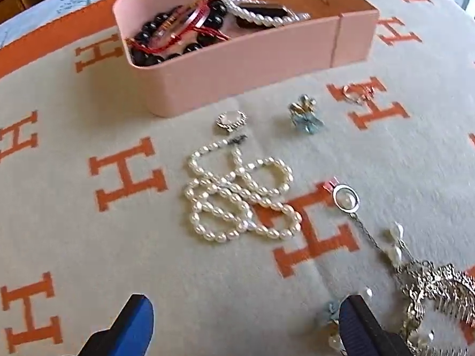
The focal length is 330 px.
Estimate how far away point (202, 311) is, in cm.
16.3
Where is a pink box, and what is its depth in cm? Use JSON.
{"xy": [337, 36], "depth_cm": 20.1}
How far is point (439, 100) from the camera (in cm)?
21.4
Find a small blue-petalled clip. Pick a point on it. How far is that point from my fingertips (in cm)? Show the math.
Where the fingertips would meet: at (241, 303), depth ~ 13.1 cm
Small blue-petalled clip: at (301, 111), depth ~ 19.5 cm
Ahead = object depth - fingertip depth = 19.5 - 13.1 = 6.4 cm
Right of the fingertips ~ 3.7 cm
Down from the fingertips ~ -10.1 cm
Distance = sqrt(ahead**2 + right**2 + down**2) = sqrt(6.4**2 + 3.7**2 + (-10.1)**2) = 12.5 cm
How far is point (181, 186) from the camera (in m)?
0.193
